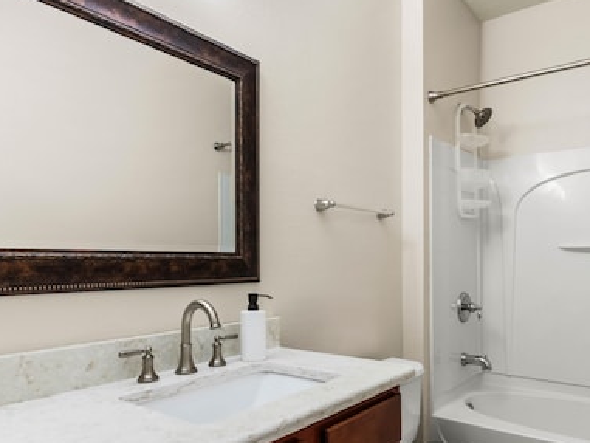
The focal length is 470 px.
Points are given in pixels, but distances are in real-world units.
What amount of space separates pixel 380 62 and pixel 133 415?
1.78m

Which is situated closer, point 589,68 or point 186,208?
point 186,208

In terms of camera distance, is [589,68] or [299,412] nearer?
[299,412]

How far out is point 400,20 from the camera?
7.50 ft

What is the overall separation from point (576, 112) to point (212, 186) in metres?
2.11

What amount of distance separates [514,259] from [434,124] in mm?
931

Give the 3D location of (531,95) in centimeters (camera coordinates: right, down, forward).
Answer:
(138, -73, 260)

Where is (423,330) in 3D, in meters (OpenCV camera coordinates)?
(0.60, 0.51, 2.08)

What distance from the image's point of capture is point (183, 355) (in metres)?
1.20

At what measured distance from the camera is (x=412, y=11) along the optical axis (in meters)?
2.28

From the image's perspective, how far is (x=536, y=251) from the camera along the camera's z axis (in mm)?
2457

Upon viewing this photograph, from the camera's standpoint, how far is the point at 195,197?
139 cm

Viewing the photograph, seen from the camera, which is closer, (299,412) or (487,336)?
(299,412)

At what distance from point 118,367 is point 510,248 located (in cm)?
219

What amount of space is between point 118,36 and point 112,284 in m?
0.60

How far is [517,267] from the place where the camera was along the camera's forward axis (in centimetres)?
251

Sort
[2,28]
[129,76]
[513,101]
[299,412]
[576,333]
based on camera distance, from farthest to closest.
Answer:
[513,101], [576,333], [129,76], [2,28], [299,412]

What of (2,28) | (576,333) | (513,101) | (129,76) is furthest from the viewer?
(513,101)

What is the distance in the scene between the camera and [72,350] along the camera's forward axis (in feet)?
3.50

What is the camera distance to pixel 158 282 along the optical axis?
1259mm

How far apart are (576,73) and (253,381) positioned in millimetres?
2397

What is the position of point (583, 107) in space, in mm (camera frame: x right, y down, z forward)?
(1579, -624, 2411)

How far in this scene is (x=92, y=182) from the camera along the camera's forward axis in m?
1.19
